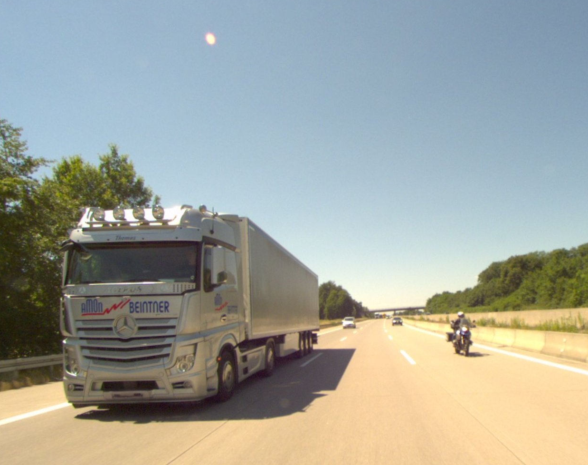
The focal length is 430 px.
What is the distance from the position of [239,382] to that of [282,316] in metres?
4.61

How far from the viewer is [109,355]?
25.0ft

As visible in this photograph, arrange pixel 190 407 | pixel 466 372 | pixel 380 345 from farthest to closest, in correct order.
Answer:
1. pixel 380 345
2. pixel 466 372
3. pixel 190 407

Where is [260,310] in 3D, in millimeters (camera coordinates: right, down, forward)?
(-794, 2001, 11065)

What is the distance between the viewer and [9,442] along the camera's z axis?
6.67m

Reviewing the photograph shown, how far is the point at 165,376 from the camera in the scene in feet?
24.0

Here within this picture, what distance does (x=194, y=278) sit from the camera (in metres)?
8.56

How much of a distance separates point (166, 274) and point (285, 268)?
5.21m

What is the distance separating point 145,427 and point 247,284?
403cm

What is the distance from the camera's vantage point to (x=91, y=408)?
762cm

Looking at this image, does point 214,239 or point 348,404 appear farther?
point 214,239

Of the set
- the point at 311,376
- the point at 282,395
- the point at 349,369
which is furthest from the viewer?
the point at 349,369

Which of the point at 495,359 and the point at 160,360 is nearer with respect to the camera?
the point at 160,360

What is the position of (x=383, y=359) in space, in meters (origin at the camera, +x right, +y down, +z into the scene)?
(3.48, 4.87, 15.88)

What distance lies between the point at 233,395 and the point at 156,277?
316cm

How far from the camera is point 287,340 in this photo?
14.5 metres

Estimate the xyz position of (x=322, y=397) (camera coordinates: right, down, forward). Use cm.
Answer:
(60, 347, 872)

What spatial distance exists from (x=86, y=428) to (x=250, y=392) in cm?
366

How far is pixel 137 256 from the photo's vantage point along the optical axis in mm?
9756

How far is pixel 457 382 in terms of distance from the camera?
9.53 metres

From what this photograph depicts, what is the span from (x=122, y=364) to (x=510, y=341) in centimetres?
1750

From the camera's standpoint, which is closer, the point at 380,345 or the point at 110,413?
the point at 110,413

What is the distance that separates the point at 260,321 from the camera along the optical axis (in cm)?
1098
